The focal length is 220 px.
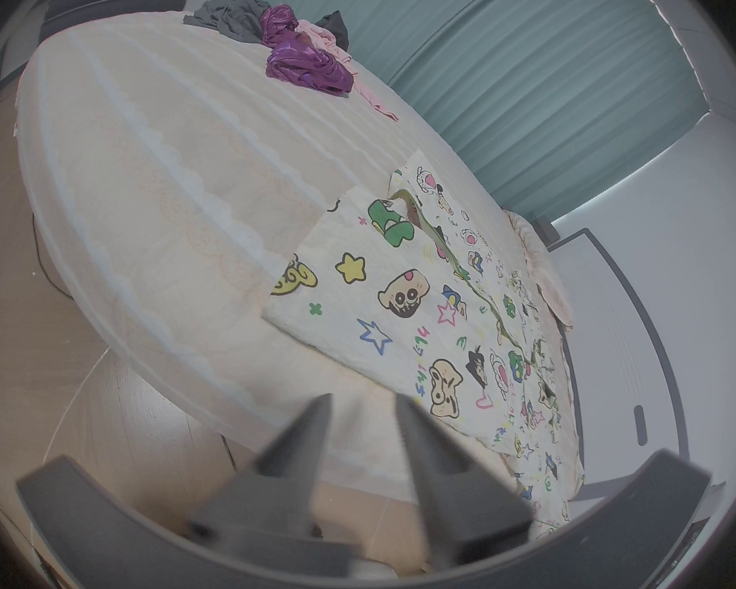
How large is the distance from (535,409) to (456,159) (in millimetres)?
1065

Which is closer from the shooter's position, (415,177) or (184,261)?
(184,261)

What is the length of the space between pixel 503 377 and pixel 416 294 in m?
0.189

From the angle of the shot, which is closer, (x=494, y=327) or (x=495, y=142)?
(x=494, y=327)

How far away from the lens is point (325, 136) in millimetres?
229

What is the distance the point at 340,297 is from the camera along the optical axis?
140 millimetres

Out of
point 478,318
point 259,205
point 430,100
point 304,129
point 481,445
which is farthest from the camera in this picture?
point 430,100

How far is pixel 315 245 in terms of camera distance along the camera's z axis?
0.145 m

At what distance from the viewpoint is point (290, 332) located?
0.114 m

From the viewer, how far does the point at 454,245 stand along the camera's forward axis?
316 millimetres

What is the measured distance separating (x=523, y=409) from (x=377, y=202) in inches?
14.21

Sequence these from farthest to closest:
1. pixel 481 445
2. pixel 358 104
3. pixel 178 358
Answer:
1. pixel 358 104
2. pixel 481 445
3. pixel 178 358

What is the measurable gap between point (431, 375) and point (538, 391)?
31.9 cm

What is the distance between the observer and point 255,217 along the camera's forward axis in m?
0.127

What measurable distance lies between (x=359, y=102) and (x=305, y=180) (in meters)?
0.425

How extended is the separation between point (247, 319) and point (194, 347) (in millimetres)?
32

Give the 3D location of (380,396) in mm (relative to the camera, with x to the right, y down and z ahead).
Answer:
(8, 68, 136)

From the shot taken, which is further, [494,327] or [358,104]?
[358,104]

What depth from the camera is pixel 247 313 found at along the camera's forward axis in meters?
0.107

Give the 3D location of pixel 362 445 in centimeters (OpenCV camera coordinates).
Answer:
(-0.3, 10.0, 12.6)

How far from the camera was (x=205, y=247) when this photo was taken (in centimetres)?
10.2

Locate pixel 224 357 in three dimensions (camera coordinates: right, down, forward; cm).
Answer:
(-7.4, 3.3, 9.7)

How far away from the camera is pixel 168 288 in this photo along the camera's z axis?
0.283 feet
